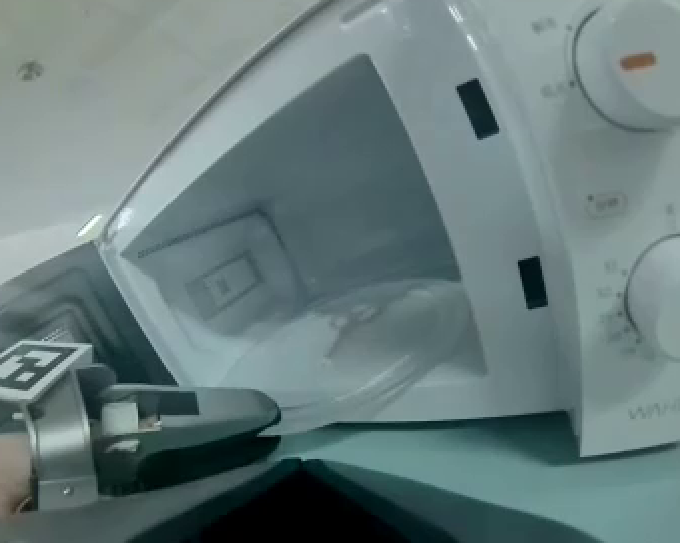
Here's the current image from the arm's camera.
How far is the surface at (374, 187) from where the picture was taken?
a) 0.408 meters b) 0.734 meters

a

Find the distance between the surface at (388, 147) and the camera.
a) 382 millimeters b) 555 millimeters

a

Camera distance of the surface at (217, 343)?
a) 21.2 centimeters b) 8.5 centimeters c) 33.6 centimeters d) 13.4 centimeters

c

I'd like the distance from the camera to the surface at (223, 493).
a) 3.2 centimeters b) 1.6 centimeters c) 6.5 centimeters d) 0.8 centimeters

c

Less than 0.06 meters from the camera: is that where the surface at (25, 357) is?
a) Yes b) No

b

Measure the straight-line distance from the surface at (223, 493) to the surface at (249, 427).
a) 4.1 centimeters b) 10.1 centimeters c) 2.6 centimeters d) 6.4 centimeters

b

